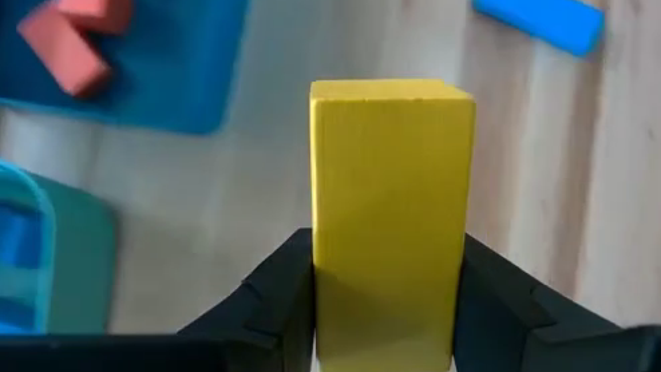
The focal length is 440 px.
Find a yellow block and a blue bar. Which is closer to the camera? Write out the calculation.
Yellow block: pixel (392, 126), depth ~ 7.7 cm
Blue bar: pixel (555, 18), depth ~ 25.9 cm
Compare the depths: 7.7 < 25.9
Closer to the camera: yellow block
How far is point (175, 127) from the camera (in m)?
0.275
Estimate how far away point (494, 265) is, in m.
0.083
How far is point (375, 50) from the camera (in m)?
0.278
